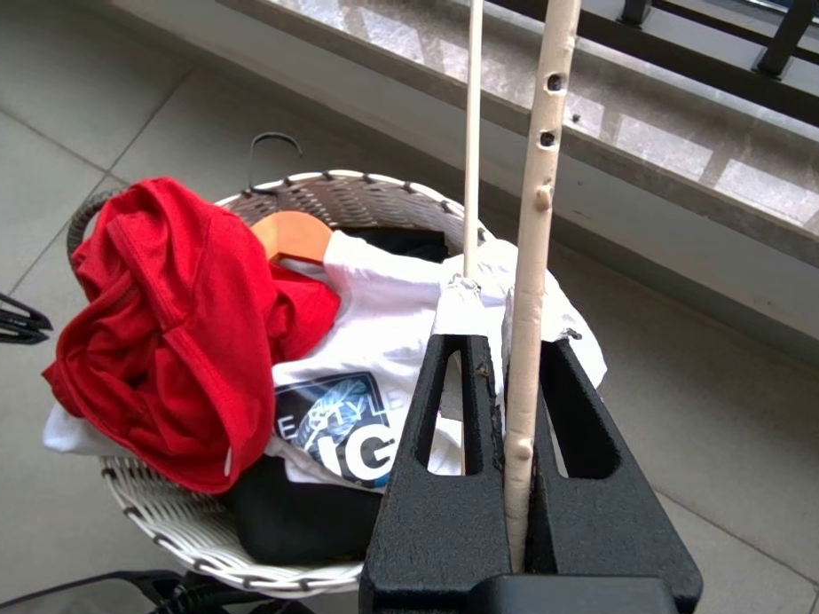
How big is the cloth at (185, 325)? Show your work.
True span ≈ 18.4 cm
Edge pixels: (114, 440), (247, 227)
Span in the image = sqrt((247 - 114)^2 + (440 - 227)^2) = 251 px
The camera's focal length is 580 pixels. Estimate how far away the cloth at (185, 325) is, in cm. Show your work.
Depth = focal length * true span / span in the image = 580 * 18.4 / 251 = 42.5 cm
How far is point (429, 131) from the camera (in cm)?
73.5
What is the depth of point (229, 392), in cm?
40.7
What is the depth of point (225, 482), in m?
0.420
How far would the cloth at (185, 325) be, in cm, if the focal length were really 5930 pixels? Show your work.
Depth = focal length * true span / span in the image = 5930 * 18.4 / 251 = 434.7 cm
